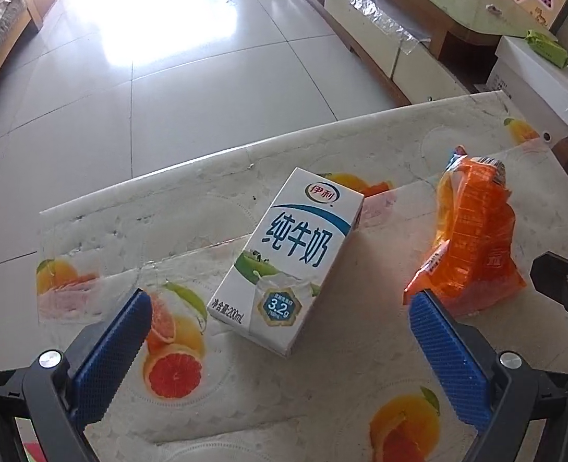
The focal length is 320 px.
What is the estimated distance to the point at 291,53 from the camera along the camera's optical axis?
1.01 metres

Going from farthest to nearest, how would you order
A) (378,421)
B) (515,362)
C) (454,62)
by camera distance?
(454,62) > (378,421) > (515,362)

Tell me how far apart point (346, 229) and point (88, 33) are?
1.73m

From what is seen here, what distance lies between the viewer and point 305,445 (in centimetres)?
17.0

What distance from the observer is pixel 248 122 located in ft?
2.84

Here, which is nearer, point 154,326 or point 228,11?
point 154,326

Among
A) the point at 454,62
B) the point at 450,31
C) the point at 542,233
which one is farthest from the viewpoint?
the point at 454,62

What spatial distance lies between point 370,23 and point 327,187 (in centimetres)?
85.6

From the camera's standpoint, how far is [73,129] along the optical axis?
87.2cm

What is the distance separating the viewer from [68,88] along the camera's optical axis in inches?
38.36

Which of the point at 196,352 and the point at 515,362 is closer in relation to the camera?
the point at 515,362

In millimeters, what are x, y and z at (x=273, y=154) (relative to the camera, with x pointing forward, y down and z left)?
(262, -64, 9)

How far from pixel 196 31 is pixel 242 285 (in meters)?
1.30

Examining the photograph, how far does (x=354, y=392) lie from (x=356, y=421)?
0.02m

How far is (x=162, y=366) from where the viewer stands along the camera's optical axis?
0.624 ft

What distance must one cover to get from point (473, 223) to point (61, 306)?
300mm

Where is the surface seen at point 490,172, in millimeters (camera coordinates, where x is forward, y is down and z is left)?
(170, -34, -131)

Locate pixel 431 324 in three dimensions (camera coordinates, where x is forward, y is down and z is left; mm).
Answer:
(96, 32, -49)

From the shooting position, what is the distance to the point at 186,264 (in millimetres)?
222

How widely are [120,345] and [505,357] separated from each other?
0.362ft

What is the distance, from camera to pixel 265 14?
1.15m

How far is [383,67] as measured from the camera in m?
0.83

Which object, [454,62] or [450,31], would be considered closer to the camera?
[450,31]
